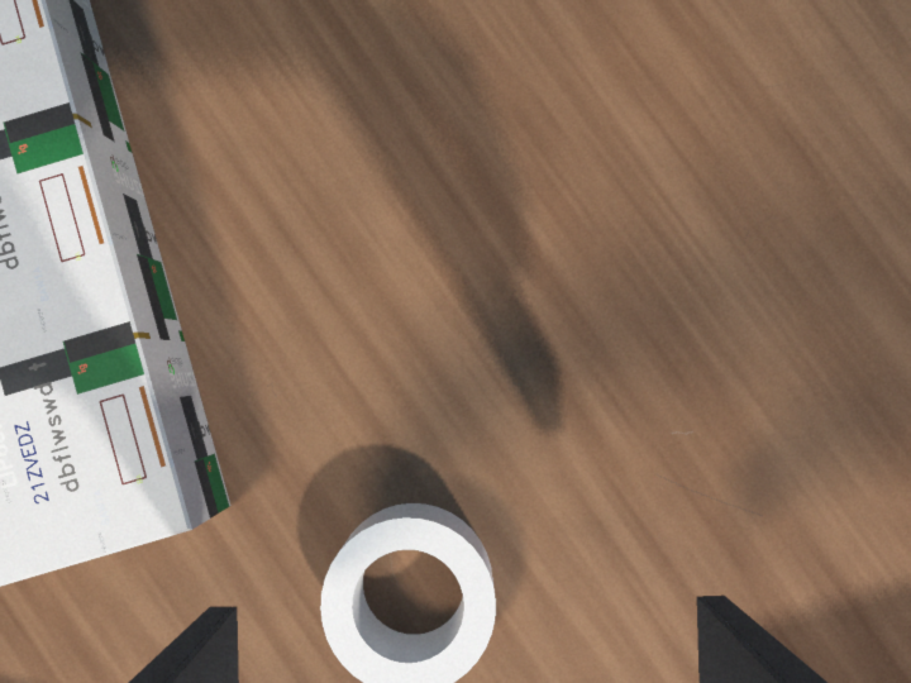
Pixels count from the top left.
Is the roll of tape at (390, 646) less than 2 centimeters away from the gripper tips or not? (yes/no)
no

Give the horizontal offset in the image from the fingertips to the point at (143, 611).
From here, 10.2 centimeters to the left.

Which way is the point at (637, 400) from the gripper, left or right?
Hmm, right.

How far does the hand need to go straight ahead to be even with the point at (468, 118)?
5.6 centimeters ahead.

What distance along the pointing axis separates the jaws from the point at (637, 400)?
5.4 centimeters in the pointing direction.

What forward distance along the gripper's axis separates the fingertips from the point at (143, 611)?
Approx. 5.4 centimeters.

